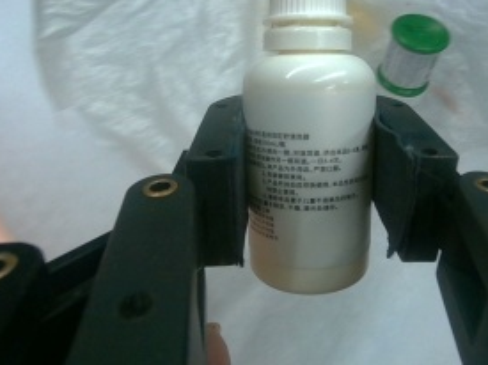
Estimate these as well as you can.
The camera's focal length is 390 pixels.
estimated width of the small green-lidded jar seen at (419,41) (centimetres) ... 3.1
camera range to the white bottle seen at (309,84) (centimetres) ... 7.8
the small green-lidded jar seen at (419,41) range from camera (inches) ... 9.8
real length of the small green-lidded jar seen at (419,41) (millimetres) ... 54
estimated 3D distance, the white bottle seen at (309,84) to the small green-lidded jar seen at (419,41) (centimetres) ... 19.7
